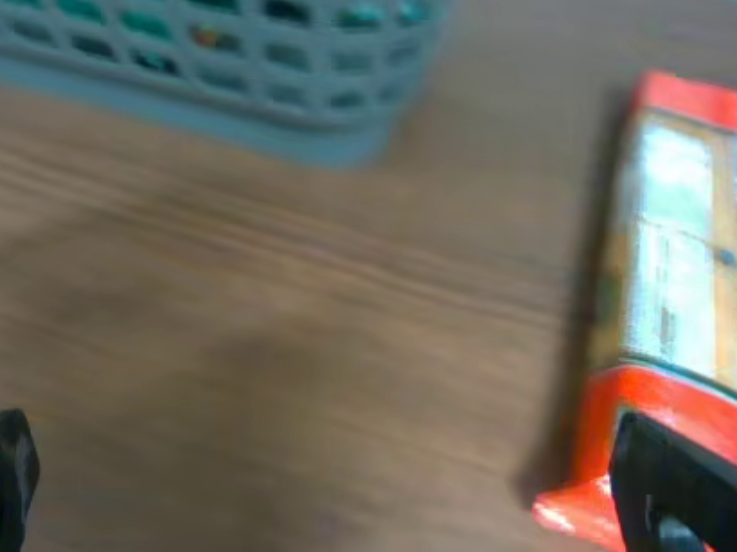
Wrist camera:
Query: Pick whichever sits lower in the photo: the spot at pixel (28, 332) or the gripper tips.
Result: the gripper tips
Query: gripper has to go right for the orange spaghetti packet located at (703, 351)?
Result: yes
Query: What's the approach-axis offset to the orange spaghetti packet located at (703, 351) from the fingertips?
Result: 113 mm
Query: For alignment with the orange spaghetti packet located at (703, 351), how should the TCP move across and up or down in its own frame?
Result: right: 146 mm / down: 66 mm
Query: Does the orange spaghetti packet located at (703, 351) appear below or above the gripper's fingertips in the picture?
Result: above
